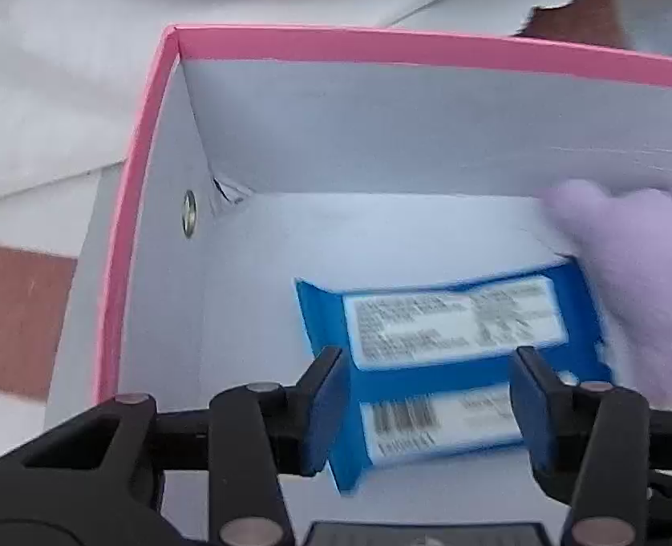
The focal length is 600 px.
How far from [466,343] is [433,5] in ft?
0.553

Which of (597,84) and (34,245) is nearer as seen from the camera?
(597,84)

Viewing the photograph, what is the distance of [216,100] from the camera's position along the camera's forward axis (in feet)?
0.669

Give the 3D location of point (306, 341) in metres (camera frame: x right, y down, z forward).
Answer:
(-0.012, 0.028, 0.243)

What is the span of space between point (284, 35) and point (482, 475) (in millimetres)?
178

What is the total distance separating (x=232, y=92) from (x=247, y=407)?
13.4cm

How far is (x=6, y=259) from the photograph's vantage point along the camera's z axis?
0.849 ft

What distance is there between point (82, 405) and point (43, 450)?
17.0cm

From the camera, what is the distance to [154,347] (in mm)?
176

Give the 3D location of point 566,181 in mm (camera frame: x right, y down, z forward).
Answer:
(101, -40, 248)

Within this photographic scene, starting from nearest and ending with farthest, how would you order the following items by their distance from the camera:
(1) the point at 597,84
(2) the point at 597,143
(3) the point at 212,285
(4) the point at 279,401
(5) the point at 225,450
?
(5) the point at 225,450
(4) the point at 279,401
(1) the point at 597,84
(2) the point at 597,143
(3) the point at 212,285

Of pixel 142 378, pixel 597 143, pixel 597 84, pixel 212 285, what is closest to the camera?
pixel 142 378

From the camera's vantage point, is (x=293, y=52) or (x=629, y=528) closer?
(x=629, y=528)

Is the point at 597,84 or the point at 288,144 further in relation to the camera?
the point at 288,144

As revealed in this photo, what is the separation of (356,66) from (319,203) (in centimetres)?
9.0

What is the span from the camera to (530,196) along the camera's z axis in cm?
26.8

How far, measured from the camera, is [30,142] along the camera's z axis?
0.809 ft

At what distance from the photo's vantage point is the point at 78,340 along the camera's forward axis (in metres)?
0.247

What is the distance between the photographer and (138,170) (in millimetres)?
162

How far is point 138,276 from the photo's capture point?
16.3cm

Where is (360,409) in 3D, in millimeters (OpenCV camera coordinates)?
(8, 51, 219)

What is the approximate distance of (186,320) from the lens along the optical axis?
0.217 meters

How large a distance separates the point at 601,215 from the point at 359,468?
0.145m
